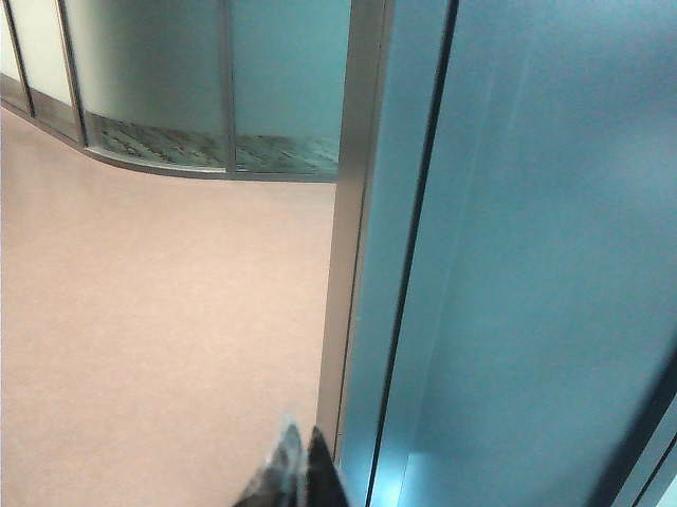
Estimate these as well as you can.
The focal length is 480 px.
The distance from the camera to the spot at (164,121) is 237 cm.
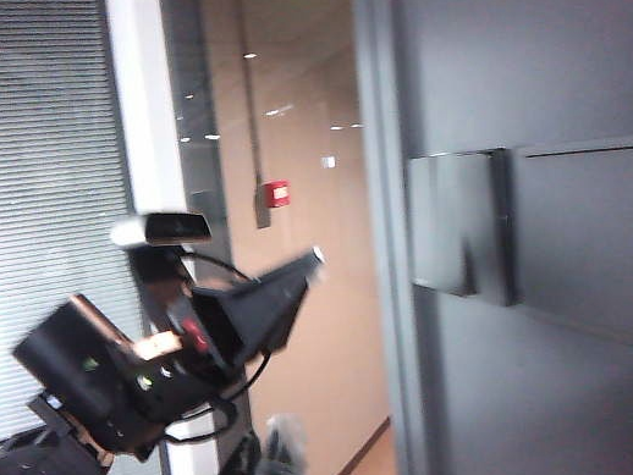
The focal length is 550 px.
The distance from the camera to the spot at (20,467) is 38 cm.
